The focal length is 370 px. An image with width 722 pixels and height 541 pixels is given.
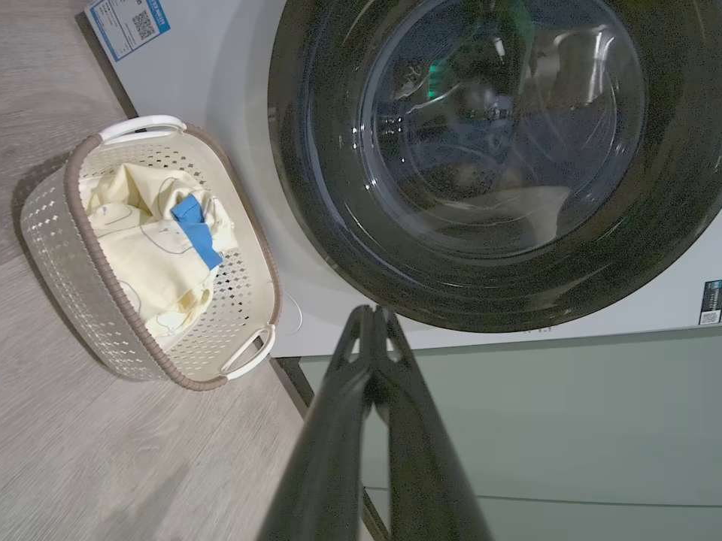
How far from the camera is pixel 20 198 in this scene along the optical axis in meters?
0.401

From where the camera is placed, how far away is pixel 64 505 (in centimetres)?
39.2

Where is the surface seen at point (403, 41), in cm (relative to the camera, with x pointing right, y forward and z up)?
(4.6, 38.9, 25.0)

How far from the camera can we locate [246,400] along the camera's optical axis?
2.178ft

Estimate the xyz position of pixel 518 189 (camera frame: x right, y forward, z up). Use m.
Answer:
(0.188, 0.428, 0.096)

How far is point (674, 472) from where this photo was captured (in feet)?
1.805

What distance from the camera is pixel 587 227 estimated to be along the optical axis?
0.396 meters

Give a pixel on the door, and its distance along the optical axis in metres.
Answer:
(684, 225), 0.344 metres

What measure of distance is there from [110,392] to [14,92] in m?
0.373

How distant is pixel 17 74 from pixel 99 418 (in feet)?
1.379

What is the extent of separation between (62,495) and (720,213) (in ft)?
2.495

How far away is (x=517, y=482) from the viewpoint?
68.3 centimetres

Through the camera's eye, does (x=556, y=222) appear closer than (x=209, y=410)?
Yes

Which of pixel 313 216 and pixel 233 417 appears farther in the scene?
pixel 233 417

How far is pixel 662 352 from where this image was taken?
0.451 m

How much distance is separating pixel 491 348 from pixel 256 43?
0.506 metres

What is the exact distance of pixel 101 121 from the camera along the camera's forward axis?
0.499 m

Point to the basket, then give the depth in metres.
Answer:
[74, 225], 0.332 metres

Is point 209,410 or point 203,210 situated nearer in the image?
point 203,210
